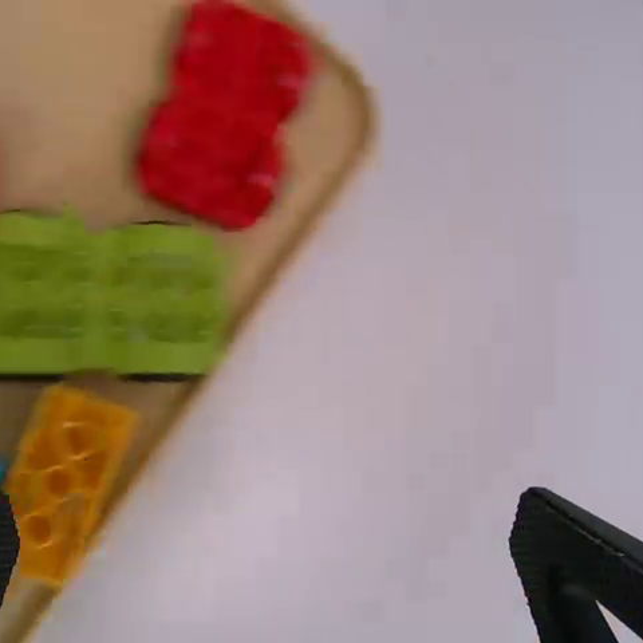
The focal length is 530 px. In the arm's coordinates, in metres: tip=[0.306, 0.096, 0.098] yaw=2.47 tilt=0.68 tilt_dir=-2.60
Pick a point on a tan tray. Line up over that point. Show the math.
Tan tray: pixel (67, 79)
Where the gripper would land: (182, 461)
Gap right in the picture ≈ -0.055 m
Gap up in the picture ≈ 0.161 m
Picture right, in the arm's axes = (cos(yaw), sin(yaw)) = (cos(2.47), sin(2.47)) = (-0.783, 0.622)
Picture up, in the arm's axes = (-sin(yaw), cos(yaw)) = (-0.622, -0.783)
Move = gap right × picture right + gap up × picture up = -0.055 × (-0.783, 0.622) + 0.161 × (-0.622, -0.783) = (-0.057, -0.160) m
Target = tip + move = (0.306, 0.096) + (-0.057, -0.160) = (0.249, -0.064) m
Distance to move = √((-0.057)² + (-0.160)²) = 0.170 m
Lined up before moving (within 0.02 m)? 0.170 ≥ 0.02, so no
